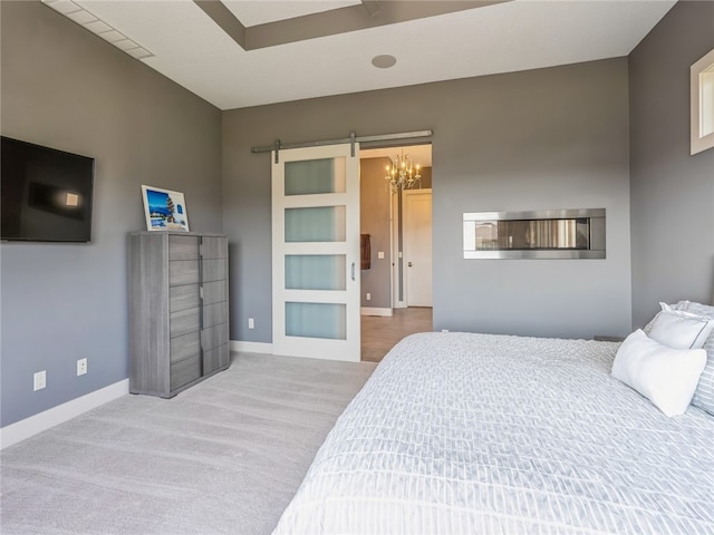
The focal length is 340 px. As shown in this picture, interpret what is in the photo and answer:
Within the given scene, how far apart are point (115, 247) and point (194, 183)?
117 cm

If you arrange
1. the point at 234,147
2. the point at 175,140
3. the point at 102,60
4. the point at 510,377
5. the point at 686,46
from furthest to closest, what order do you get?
the point at 234,147 → the point at 175,140 → the point at 102,60 → the point at 686,46 → the point at 510,377

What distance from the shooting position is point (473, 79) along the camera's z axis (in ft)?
10.9

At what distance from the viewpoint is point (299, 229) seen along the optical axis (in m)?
3.91

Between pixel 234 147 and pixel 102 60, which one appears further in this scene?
pixel 234 147

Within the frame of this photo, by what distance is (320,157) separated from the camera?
378 centimetres

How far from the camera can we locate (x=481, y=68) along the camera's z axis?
315cm

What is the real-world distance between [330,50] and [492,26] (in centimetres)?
125

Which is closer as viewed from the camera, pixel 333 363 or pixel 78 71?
pixel 78 71

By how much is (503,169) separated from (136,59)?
342 centimetres

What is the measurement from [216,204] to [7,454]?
2.77 m

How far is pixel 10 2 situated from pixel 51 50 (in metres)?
0.28

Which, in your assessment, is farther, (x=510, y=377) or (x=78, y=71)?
(x=78, y=71)

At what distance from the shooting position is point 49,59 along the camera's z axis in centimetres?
232

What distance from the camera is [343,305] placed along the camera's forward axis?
12.4 ft

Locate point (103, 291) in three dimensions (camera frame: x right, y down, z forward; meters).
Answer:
(-1.99, 0.19, 2.70)

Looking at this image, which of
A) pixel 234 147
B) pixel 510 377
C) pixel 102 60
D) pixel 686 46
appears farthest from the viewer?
pixel 234 147

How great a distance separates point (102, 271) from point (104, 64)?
1.63 m

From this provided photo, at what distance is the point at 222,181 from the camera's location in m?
4.13

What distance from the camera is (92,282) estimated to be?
2611mm

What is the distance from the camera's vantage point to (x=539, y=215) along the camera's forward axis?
124 inches

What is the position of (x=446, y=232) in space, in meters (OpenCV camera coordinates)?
(0.90, -0.35, 3.43)

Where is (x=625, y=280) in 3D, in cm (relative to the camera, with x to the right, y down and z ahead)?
(235, 11, 300)
